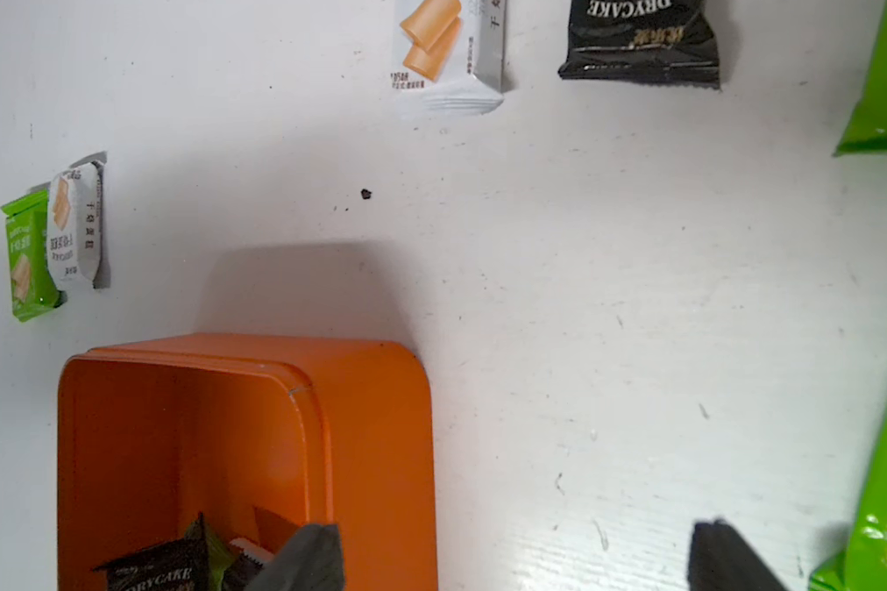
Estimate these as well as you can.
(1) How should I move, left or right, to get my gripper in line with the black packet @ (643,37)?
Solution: right
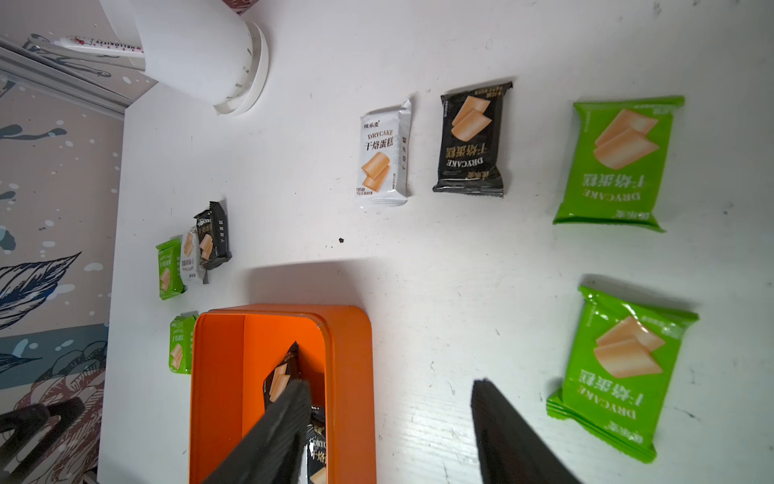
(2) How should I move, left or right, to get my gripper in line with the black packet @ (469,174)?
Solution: right
